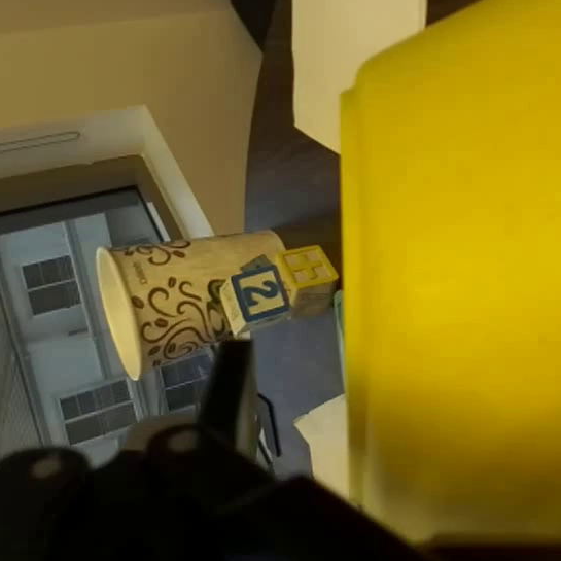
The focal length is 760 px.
Would a person facing the camera need to reach to their left to get the paper cup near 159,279?
Answer: no
Suppose an object were set at the exact midpoint of the paper cup and the block near 254,302. Would it show up right of the paper cup in the image?
Answer: yes
